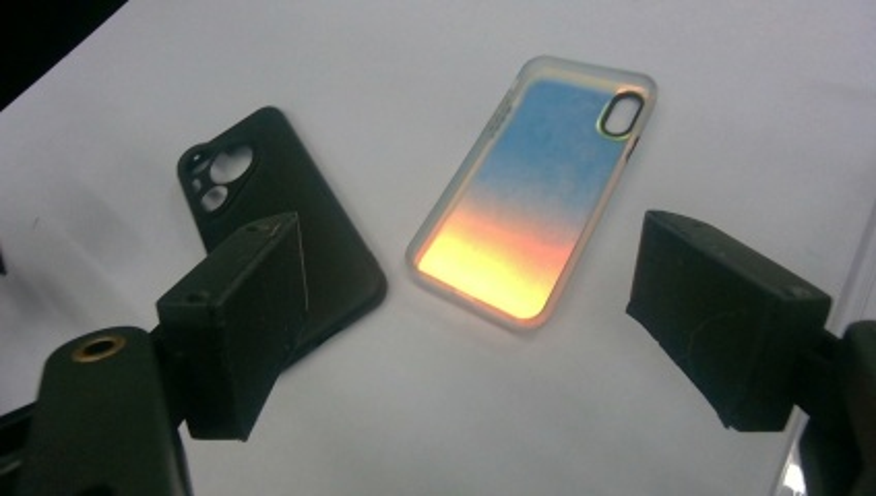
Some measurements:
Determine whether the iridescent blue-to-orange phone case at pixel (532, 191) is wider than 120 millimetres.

No

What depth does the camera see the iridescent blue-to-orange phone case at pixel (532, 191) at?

23 centimetres

